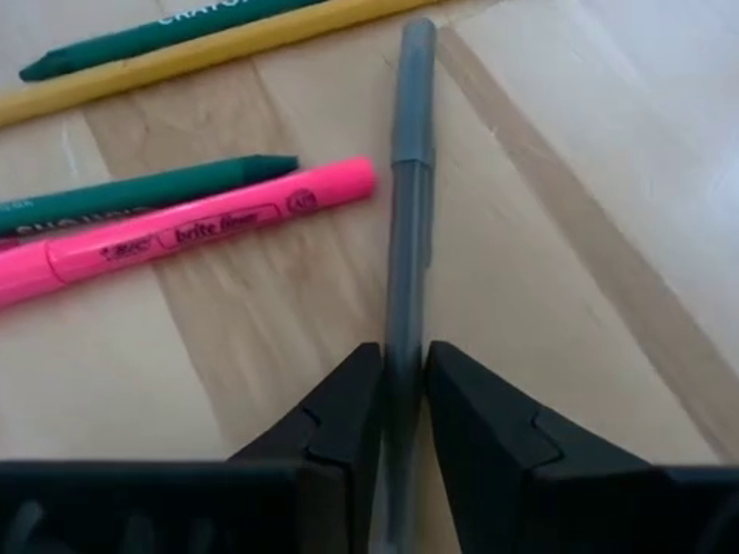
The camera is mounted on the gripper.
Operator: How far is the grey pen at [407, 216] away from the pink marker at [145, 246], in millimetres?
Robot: 49 mm
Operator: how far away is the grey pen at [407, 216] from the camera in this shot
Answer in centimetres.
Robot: 9.3 cm
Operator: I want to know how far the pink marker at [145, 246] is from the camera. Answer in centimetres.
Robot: 9.1 cm
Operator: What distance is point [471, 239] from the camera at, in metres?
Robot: 0.095 m
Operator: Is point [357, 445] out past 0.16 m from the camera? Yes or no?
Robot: No
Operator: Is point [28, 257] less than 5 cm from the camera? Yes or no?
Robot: No
